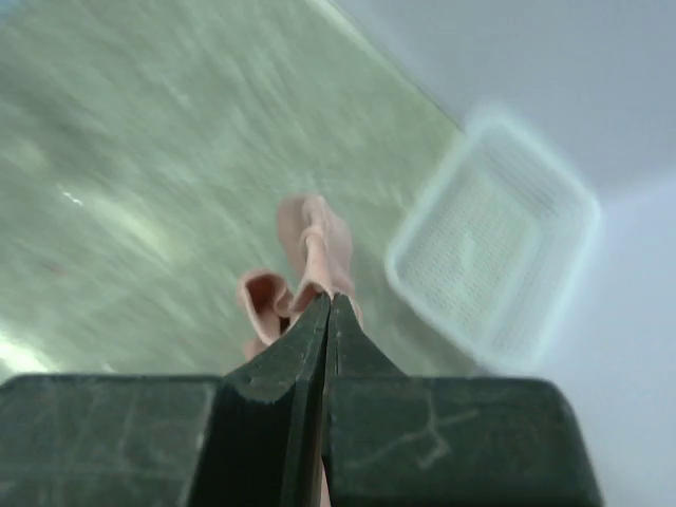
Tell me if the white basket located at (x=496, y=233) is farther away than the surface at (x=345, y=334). Yes.
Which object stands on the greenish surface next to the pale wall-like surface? A white basket.
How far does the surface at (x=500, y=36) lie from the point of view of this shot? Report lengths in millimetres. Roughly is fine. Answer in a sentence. The distance from the camera to the surface at (x=500, y=36) comes out to 589 mm.
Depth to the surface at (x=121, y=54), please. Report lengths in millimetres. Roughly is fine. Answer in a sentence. From the viewpoint of this photo, the surface at (x=121, y=54) is 573 mm away.
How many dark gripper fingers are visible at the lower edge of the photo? Two dark gripper fingers are visible.
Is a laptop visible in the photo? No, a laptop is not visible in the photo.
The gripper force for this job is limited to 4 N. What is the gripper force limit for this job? The gripper force limit is 4 N.
